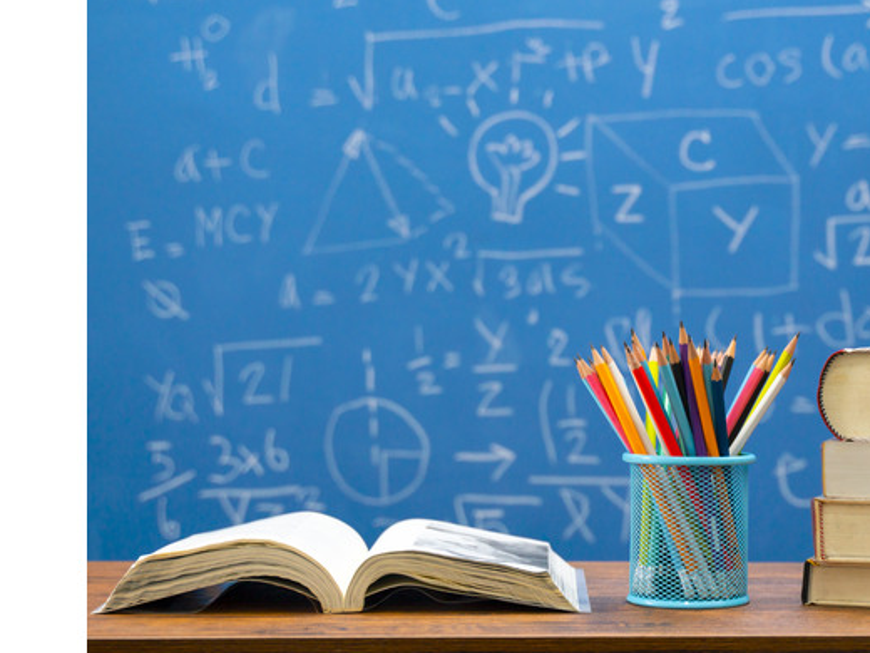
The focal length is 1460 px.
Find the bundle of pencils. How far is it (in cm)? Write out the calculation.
Pixel: (683, 395)
Edge pixels: (591, 394), (777, 395)
Span in pixels = √((777 − 591)² + (395 − 394)²) = 186 px
Actual span ≈ 12.4 cm
Depth = focal length × actual span / span in pixels = 1460 × 12.4 / 186 = 97.3 cm
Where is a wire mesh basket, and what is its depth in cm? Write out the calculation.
Pixel: (688, 531)
Edge pixels: (688, 606), (690, 457)
Span in pixels = √((690 − 688)² + (606 − 457)²) = 149 px
Actual span ≈ 9.8 cm
Depth = focal length × actual span / span in pixels = 1460 × 9.8 / 149 = 96.0 cm
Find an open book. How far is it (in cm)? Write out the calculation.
Pixel: (357, 566)
Edge pixels: (136, 563), (581, 573)
Span in pixels = √((581 − 136)² + (573 − 563)²) = 445 px
Actual span ≈ 28.6 cm
Depth = focal length × actual span / span in pixels = 1460 × 28.6 / 445 = 93.8 cm
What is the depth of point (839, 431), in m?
0.959
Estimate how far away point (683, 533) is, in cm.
95.5
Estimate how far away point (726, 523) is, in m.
0.962
